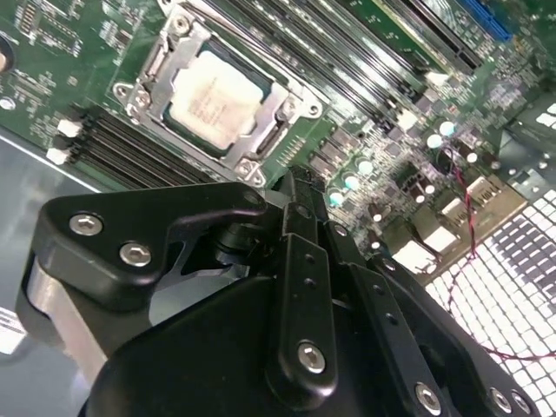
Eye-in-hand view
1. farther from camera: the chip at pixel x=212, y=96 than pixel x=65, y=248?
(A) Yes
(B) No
A
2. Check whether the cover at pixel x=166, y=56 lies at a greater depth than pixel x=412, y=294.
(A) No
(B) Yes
B
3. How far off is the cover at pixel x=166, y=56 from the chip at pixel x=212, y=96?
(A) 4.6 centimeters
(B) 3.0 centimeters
B
